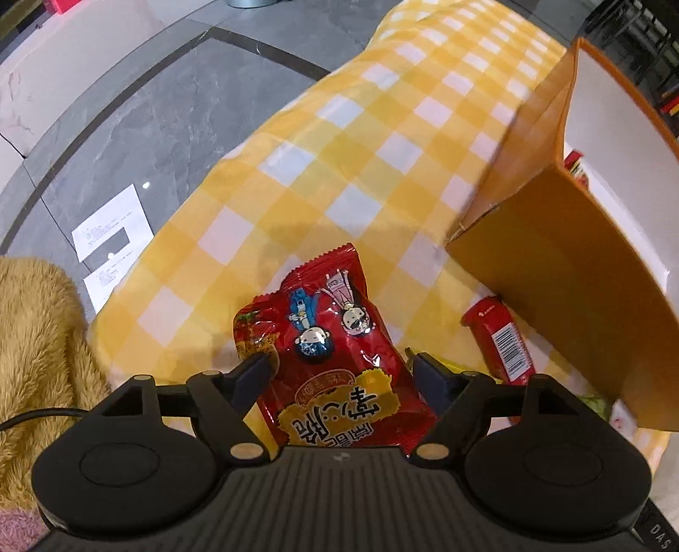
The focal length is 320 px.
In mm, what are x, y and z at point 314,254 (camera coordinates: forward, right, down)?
(195, -17, -18)

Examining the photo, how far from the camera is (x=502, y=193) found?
0.476 ft

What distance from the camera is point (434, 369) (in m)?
0.117

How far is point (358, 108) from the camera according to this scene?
224 mm

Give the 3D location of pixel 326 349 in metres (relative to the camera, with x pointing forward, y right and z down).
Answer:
(0.150, -0.008, 0.031)

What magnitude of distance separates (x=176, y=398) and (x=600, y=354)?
0.811ft

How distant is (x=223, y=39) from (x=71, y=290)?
39.10 inches

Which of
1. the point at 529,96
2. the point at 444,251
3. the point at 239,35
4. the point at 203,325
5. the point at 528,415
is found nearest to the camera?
the point at 528,415

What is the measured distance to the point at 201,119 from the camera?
2.177 ft

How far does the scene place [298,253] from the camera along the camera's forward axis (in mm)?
194

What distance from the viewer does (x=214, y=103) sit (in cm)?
67.8

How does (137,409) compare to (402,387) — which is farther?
(402,387)

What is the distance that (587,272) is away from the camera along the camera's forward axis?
0.124 m

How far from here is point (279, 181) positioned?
0.660 ft

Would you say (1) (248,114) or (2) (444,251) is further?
(1) (248,114)

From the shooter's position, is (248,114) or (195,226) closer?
(195,226)

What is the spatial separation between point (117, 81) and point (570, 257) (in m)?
1.200

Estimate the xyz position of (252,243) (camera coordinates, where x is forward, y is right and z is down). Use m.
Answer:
(0.192, -0.056, -0.025)

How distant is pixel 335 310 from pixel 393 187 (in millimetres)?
108

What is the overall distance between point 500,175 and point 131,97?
39.54 inches

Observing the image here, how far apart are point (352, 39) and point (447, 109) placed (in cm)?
83.5

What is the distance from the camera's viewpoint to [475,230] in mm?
167

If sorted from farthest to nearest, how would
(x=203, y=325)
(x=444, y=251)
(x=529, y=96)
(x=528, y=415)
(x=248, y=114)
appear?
(x=248, y=114) → (x=529, y=96) → (x=444, y=251) → (x=203, y=325) → (x=528, y=415)
